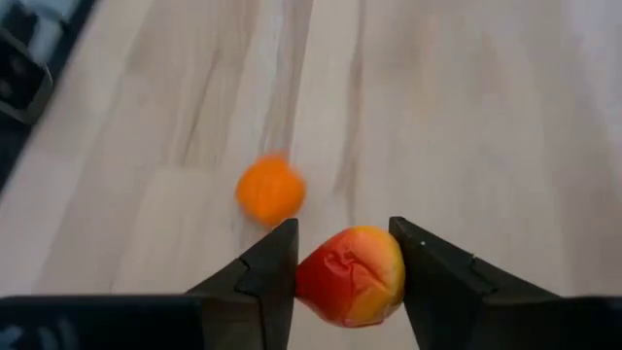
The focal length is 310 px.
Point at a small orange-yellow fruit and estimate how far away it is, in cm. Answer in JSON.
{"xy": [351, 275], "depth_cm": 8.4}
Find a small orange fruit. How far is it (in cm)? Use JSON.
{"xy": [270, 185], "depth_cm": 18.2}
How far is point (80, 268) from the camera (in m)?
0.187
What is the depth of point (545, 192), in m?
0.217
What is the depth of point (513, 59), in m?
0.261
